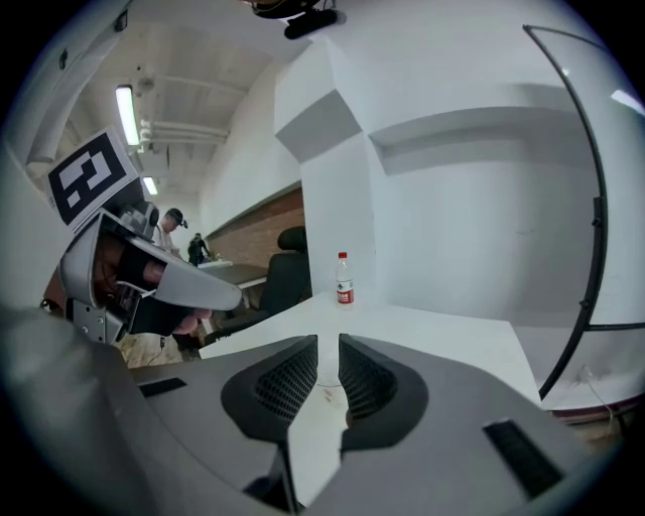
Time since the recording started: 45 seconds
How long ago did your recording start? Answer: The recording started 45 seconds ago.
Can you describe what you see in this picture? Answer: A wide fisheye view shows my two dark gripper fingers in front of a white table with a small red-capped bottle on it, with another device bearing a black-and-white marker at the left and people and an office chair in the background.
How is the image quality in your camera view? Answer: The view is evenly lit and fairly clear, with strong fisheye distortion and dark corners.
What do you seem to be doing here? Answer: I seem to be reaching toward the bottle on the table, probably to pick it up.
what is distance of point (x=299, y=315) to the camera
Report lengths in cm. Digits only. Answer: 54.9
